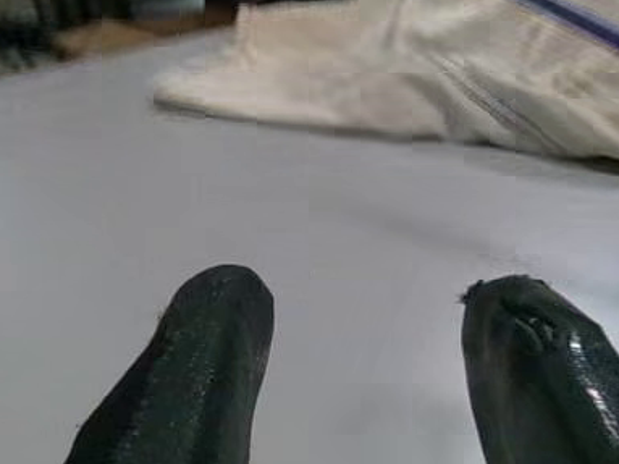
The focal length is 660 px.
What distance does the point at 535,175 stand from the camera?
424mm

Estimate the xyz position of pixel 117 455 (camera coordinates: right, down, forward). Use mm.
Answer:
(-18, 21, 60)

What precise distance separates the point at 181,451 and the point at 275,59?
0.626 m

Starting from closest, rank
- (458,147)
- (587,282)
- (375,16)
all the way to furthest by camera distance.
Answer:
(587,282)
(458,147)
(375,16)

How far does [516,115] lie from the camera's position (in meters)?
0.433

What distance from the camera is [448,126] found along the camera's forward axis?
46.1cm

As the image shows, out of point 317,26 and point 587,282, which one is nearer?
point 587,282

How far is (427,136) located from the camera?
471mm

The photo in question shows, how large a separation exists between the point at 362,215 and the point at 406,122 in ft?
0.363

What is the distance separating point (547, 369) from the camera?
0.071 m

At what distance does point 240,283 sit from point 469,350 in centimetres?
3.8

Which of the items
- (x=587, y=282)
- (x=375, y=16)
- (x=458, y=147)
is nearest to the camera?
(x=587, y=282)

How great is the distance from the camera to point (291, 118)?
519 mm

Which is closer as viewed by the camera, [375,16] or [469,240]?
[469,240]

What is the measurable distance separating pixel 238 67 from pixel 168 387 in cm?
60.8

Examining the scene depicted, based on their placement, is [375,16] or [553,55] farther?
[375,16]

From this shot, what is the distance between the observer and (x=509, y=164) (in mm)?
437

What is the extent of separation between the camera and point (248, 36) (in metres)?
0.703

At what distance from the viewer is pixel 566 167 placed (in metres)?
0.430

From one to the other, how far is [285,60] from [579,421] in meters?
0.612

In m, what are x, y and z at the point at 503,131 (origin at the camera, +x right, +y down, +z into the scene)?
(0.129, -0.067, 0.438)

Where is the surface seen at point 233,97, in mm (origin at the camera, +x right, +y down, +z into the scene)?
(-67, -115, 563)

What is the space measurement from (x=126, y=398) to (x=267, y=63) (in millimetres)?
610
